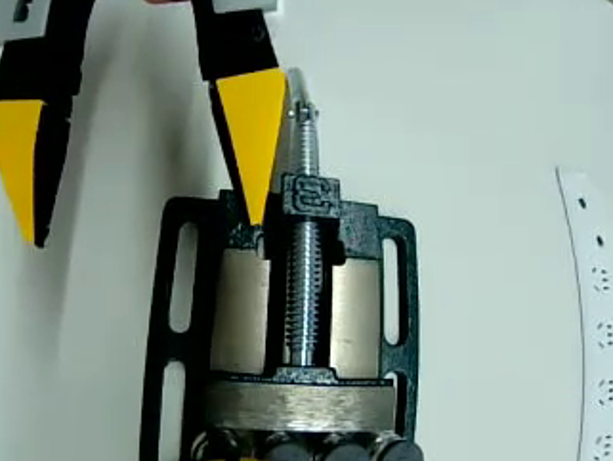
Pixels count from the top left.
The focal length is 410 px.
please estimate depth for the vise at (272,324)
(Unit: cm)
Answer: 17.4
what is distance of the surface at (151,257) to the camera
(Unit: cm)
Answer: 19.6
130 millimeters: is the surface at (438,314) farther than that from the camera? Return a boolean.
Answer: true
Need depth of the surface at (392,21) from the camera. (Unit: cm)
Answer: 29.9
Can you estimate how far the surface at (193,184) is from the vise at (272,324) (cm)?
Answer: 9.1
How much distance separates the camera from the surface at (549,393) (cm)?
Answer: 21.7
